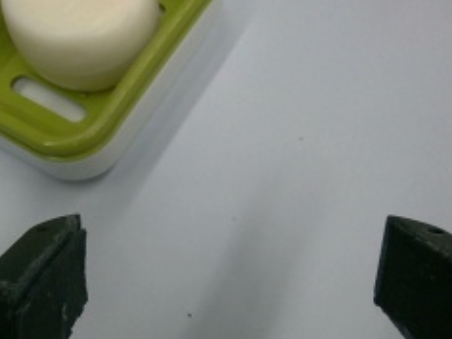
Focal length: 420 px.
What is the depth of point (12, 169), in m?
0.20
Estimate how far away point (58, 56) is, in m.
0.17
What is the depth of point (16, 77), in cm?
20.4
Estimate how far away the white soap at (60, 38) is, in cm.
17.3
